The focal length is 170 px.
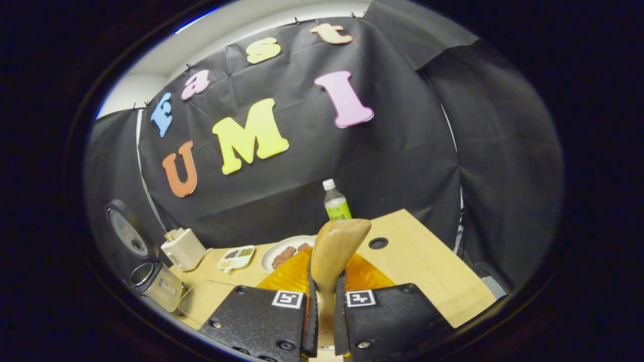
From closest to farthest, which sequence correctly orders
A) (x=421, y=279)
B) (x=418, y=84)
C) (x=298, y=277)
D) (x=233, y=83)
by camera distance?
(x=298, y=277) → (x=421, y=279) → (x=418, y=84) → (x=233, y=83)

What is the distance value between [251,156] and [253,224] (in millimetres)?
370

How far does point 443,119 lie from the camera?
54.5cm

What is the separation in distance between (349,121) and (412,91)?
360 millimetres

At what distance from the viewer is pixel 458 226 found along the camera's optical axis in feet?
2.224

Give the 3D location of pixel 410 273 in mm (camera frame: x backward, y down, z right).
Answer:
(-257, 215, 187)

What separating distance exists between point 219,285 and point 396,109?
1.005 metres

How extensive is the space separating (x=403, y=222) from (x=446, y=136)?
51.9 cm

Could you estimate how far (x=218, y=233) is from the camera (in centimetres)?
72.4

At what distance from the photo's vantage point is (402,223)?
0.468 m

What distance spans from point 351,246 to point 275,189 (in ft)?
2.088

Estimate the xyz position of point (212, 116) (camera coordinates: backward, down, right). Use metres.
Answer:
(-0.640, -0.404, -0.585)

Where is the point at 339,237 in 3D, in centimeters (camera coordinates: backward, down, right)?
(-8.9, 3.5, 1.0)

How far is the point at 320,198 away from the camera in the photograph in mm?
688

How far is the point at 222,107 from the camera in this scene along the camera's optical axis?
2.078 feet

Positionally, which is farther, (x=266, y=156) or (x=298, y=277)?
(x=266, y=156)

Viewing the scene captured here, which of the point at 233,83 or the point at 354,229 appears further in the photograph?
the point at 233,83

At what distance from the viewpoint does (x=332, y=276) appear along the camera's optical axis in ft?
0.289

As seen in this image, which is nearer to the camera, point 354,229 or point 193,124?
point 354,229

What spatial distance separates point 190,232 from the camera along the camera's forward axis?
1.878 feet

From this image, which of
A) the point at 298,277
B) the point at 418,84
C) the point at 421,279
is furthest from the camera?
the point at 418,84

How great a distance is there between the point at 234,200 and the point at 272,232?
0.253 meters

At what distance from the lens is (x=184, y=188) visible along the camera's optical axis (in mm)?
684
